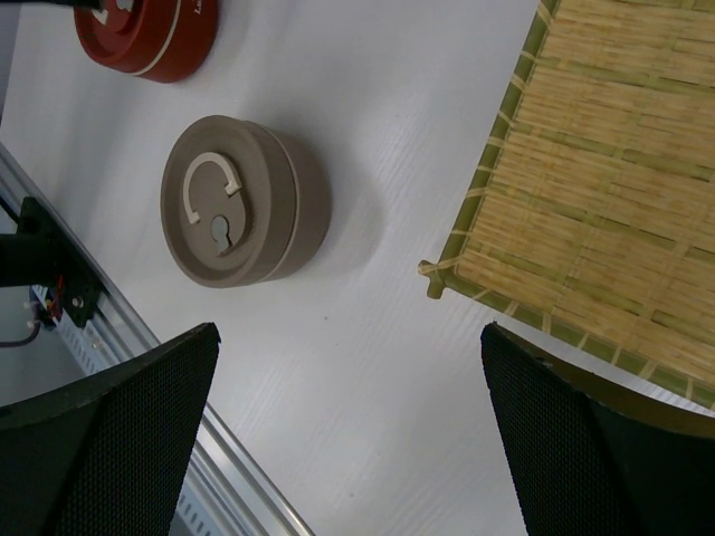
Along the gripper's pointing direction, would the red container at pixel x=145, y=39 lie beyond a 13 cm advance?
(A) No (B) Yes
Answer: (B) Yes
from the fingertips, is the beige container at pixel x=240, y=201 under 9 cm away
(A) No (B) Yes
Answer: (A) No
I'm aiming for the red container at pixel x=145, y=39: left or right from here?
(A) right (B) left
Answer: (B) left
